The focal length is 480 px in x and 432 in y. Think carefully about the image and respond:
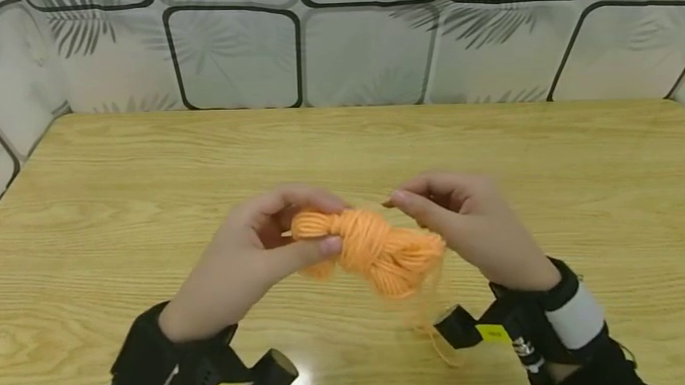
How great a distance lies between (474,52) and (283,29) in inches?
11.04

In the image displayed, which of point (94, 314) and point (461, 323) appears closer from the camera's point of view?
point (461, 323)

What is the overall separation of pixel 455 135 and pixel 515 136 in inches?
3.39

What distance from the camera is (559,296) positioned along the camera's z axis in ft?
1.103

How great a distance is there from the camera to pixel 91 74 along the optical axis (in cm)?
67.2

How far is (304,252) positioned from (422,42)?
0.487 metres

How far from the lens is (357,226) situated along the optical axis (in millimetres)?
298

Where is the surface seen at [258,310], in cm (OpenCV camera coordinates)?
(-8.8, 13.5, 51.4)

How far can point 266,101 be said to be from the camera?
0.744m

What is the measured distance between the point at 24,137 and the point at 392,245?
0.607 metres

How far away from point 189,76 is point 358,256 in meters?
0.521

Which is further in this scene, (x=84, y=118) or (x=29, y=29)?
(x=84, y=118)

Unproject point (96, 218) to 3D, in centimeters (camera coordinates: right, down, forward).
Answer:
(-30.8, 3.6, 58.7)

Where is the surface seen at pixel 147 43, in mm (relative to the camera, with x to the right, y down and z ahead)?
(-280, -236, 645)

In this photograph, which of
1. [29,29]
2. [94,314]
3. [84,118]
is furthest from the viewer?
[84,118]

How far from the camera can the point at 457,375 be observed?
0.475 metres

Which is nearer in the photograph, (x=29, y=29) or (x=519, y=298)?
(x=519, y=298)

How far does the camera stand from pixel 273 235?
1.110 ft

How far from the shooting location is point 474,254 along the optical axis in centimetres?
34.7

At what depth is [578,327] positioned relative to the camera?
1.093 feet

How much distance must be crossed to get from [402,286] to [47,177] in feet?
1.811

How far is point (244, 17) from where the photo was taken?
62.6 cm

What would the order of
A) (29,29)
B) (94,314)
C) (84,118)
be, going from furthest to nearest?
(84,118), (29,29), (94,314)
